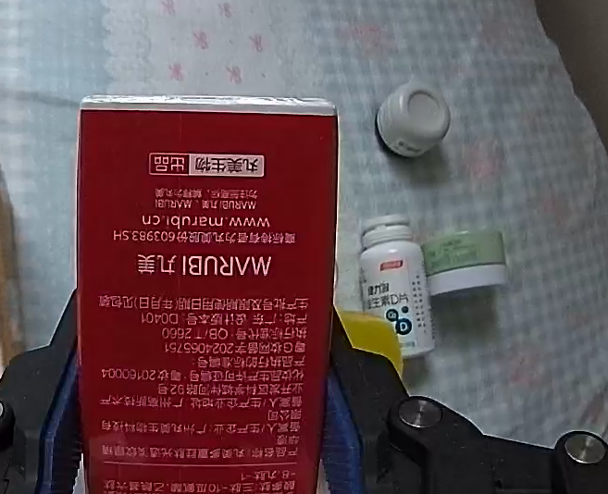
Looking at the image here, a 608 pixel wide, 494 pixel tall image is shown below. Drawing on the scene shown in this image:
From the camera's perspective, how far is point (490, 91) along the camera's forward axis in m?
0.53

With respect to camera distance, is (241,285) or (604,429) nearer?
(241,285)

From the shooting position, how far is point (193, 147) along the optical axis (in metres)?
0.08

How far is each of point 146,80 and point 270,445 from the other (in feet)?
1.23

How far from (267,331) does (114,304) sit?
24 millimetres

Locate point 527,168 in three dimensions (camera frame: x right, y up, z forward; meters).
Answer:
(0.222, 0.069, 0.529)

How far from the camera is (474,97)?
0.52 meters

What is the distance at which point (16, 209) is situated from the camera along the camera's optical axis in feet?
1.19

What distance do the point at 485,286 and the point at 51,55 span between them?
1.222 feet

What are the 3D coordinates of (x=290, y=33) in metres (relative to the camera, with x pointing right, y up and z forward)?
(-0.009, 0.182, 0.467)

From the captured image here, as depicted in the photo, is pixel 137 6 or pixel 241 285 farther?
pixel 137 6

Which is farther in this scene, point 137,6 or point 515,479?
point 137,6

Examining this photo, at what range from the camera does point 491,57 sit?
0.55m

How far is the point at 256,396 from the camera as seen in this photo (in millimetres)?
89

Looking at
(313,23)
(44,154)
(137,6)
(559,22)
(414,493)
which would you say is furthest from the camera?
(559,22)

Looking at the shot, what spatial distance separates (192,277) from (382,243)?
1.140 ft

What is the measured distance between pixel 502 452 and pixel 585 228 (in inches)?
21.13

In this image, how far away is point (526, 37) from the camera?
0.59m

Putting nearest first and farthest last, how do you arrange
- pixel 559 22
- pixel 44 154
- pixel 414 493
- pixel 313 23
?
1. pixel 414 493
2. pixel 44 154
3. pixel 313 23
4. pixel 559 22

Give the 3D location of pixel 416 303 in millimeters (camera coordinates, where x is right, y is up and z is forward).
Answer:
(83, -42, 410)

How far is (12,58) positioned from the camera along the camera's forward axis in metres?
0.37

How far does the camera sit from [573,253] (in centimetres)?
53.2

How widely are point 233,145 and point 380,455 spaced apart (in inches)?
2.00
